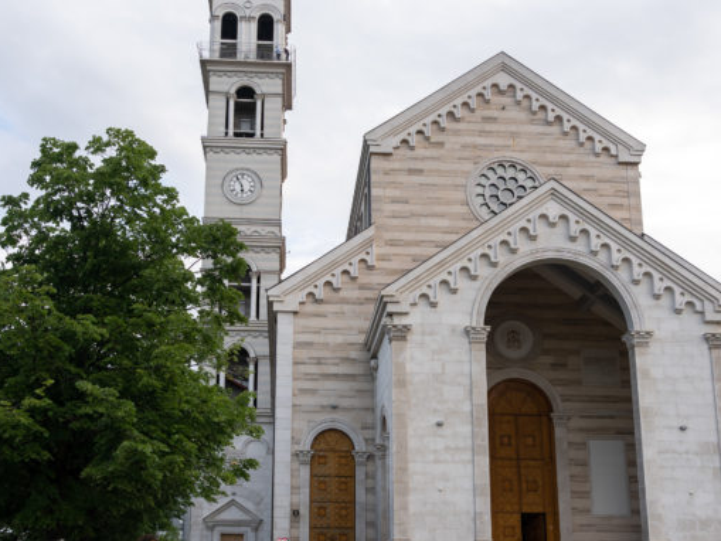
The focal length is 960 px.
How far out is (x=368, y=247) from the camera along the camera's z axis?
114 feet

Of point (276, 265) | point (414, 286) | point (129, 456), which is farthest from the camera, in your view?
point (276, 265)

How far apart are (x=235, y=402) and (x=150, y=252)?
4010 millimetres

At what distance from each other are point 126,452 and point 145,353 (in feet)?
9.70

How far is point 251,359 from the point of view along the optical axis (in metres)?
50.1

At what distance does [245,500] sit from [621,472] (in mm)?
21721

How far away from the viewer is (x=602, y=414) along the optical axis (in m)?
34.0

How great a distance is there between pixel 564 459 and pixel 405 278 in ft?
30.9

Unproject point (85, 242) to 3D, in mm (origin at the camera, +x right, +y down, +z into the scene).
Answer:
(-6100, -610, 22228)

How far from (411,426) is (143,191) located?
35.1ft

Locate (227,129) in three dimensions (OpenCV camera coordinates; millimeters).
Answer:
(-7164, -7652, 53455)

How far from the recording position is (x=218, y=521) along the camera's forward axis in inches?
1847

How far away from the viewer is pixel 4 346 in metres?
19.4

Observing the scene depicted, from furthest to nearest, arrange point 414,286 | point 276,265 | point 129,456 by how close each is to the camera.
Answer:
point 276,265 → point 414,286 → point 129,456

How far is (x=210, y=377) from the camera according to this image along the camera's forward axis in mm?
22541

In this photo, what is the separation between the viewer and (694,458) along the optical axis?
1125 inches

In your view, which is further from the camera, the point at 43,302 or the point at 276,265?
the point at 276,265

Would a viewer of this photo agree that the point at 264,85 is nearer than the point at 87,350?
No

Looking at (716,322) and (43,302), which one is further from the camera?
(716,322)

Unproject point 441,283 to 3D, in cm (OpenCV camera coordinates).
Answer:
(250, 42, 2966)

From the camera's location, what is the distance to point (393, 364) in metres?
28.6

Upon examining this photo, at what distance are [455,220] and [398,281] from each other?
711cm

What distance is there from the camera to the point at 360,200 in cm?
4040
